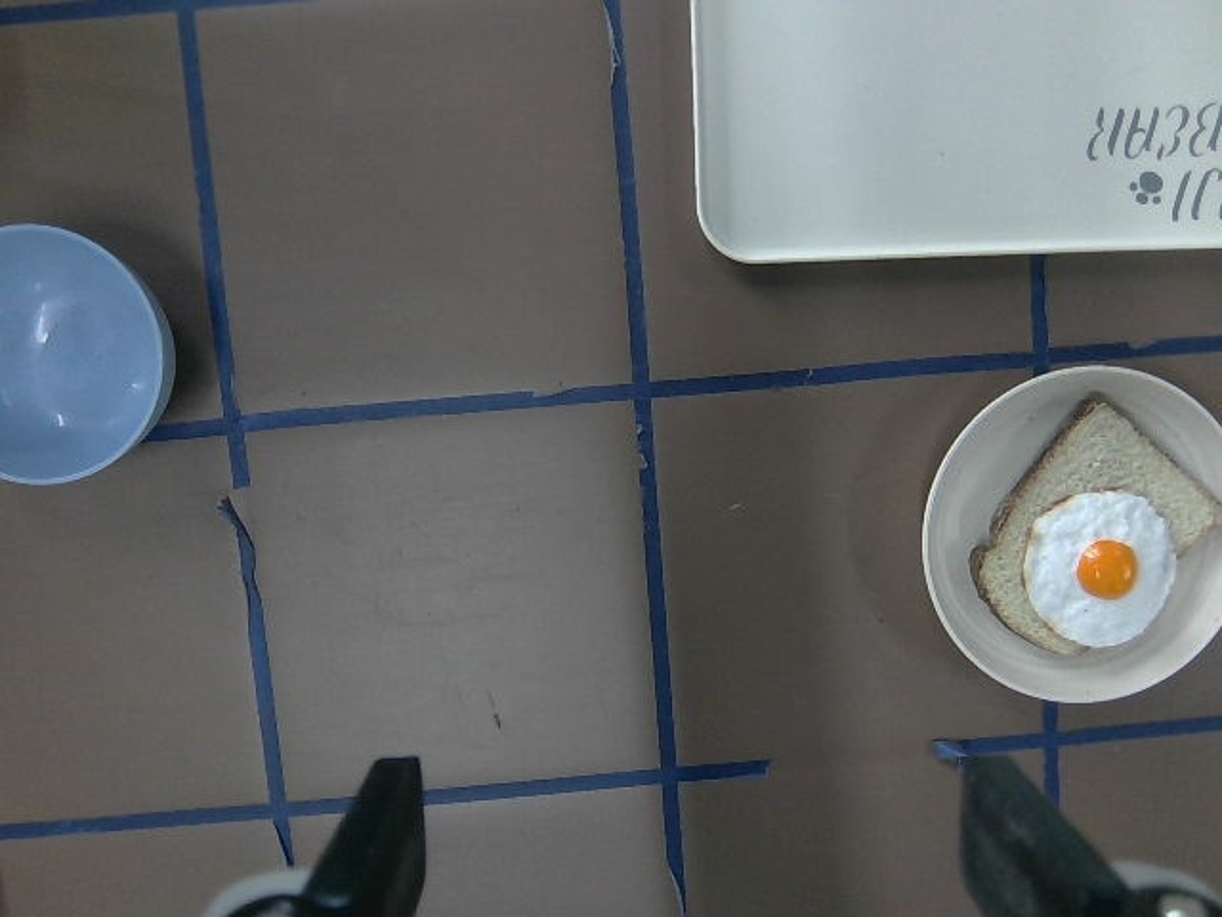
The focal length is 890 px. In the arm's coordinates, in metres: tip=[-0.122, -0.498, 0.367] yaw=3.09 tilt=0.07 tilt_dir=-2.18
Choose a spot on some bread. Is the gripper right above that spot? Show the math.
Bread: at (1096, 453)
Going straight down, the gripper lands at: (618, 527)
Error right in the image ≈ 0.277 m
Error up in the image ≈ 0.038 m
Image right, in the arm's axes = (cos(yaw), sin(yaw)) = (cos(3.09), sin(3.09)) = (-0.999, 0.052)
Image up, in the arm's axes = (-sin(yaw), cos(yaw)) = (-0.052, -0.999)
Move = error right * image right + error up * image up = 0.277 * (-0.999, 0.052) + 0.038 * (-0.052, -0.999) = (-0.279, -0.024) m
Target = tip + move = (-0.122, -0.498) + (-0.279, -0.024) = (-0.401, -0.522) m
Length of the move = sqrt((-0.279)^2 + (-0.024)^2) = 0.280 m
Lined up (within 0.02 m)? 0.280 >= 0.02, so no
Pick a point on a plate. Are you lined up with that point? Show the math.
Plate: at (1012, 430)
Going straight down, the gripper lands at: (618, 527)
Error right in the image ≈ 0.234 m
Error up in the image ≈ 0.052 m
Image right, in the arm's axes = (cos(yaw), sin(yaw)) = (cos(3.09), sin(3.09)) = (-0.999, 0.052)
Image up, in the arm's axes = (-sin(yaw), cos(yaw)) = (-0.052, -0.999)
Move = error right * image right + error up * image up = 0.234 * (-0.999, 0.052) + 0.052 * (-0.052, -0.999) = (-0.236, -0.040) m
Target = tip + move = (-0.122, -0.498) + (-0.236, -0.040) = (-0.358, -0.538) m
Length of the move = sqrt((-0.236)^2 + (-0.040)^2) = 0.239 m
Lined up (within 0.02 m)? 0.239 >= 0.02, so no
